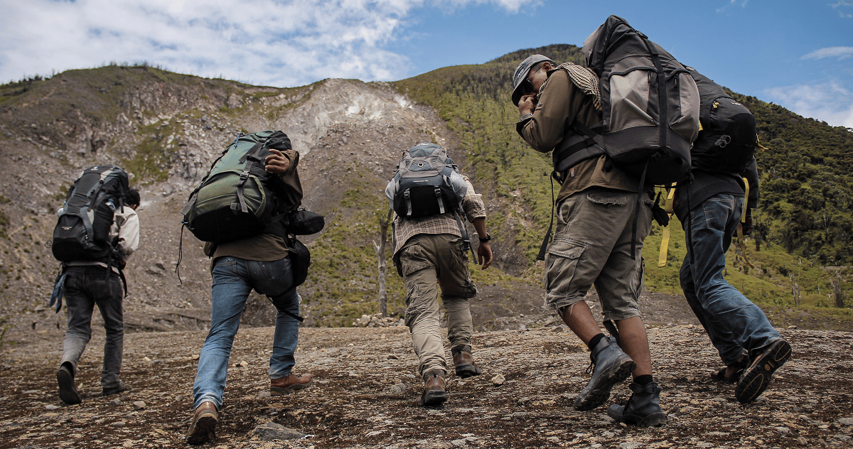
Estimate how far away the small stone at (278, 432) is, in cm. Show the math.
Endpoints: (253, 434), (301, 432)
Actual size ≈ 29.0 cm
Apparent size = √((301 − 253)² + (434 − 432)²) = 48 px
Focal length ≈ 430 px
Distance = focal length × actual size ÷ apparent size = 430 × 29.0 ÷ 48 = 259.8 cm
